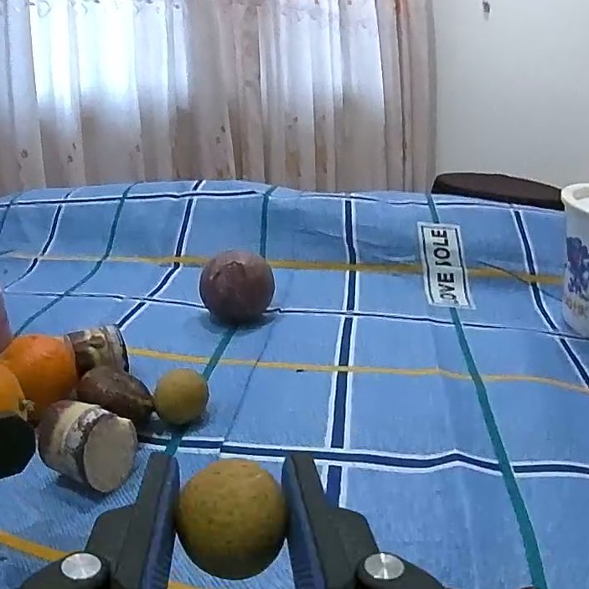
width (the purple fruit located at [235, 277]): 2.0 inches
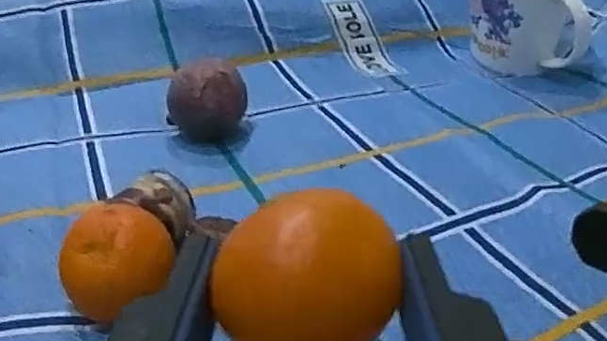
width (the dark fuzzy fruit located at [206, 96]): 1.9 inches
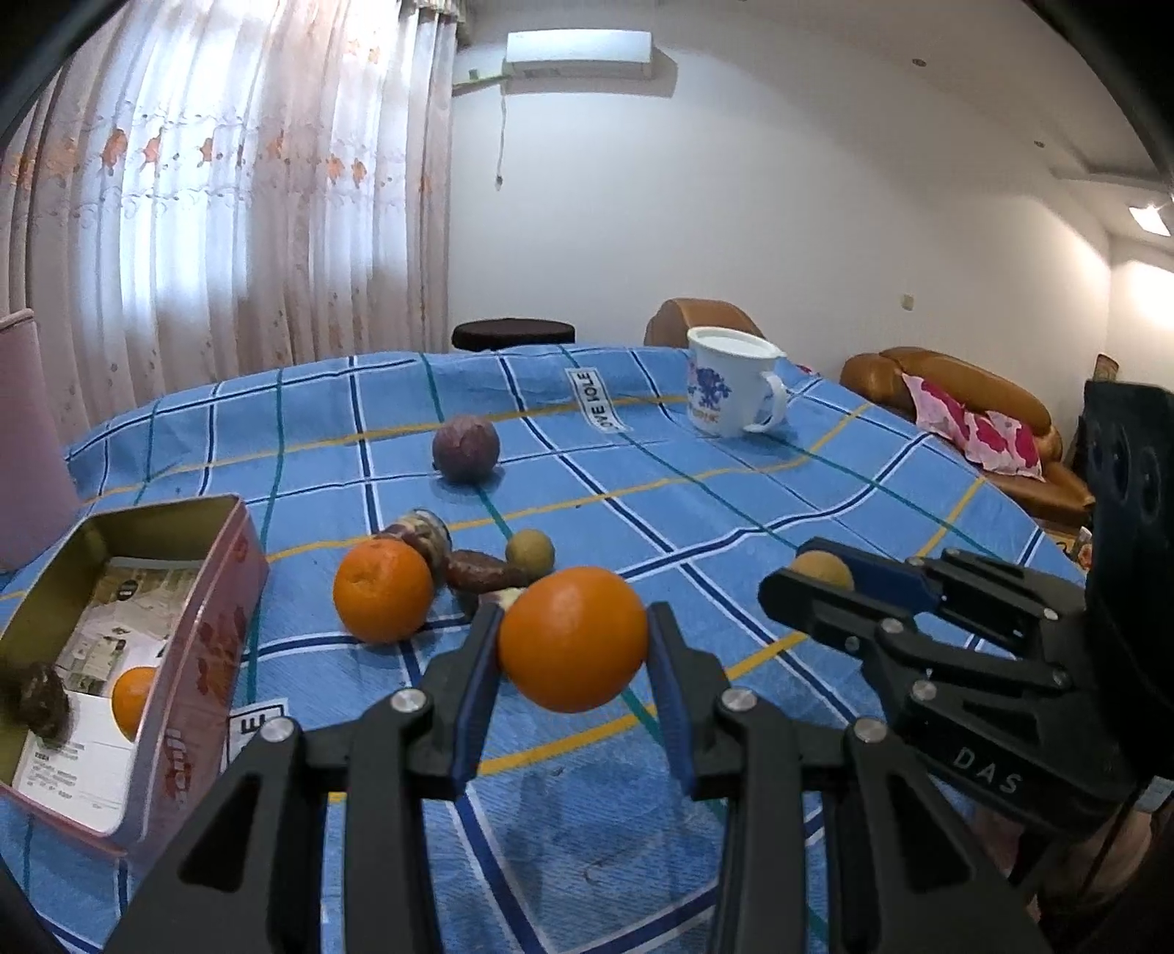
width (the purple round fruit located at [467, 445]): 1.9 inches
